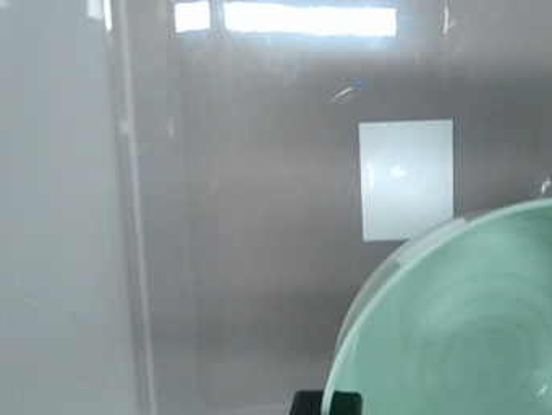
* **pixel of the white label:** column 403, row 179
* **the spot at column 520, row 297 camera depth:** 200 millimeters
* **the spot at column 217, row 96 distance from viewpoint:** 240 millimeters
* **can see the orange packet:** no
